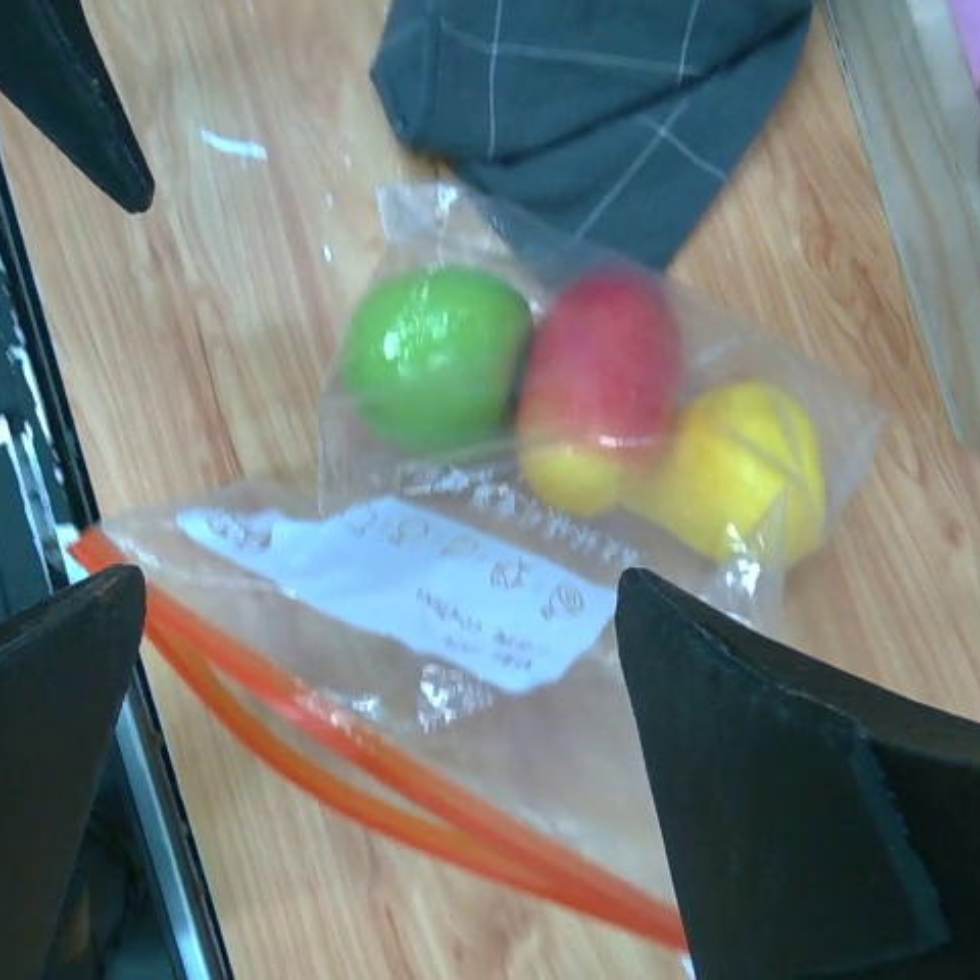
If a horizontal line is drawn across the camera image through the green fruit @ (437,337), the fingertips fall below it.
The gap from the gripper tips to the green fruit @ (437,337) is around 0.17m.
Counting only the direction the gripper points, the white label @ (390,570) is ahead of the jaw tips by 0.06m.
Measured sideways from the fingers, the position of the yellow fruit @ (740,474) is 0.13m to the right.
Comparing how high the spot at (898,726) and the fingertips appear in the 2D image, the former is lower.
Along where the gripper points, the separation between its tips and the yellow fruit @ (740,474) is 0.11m.
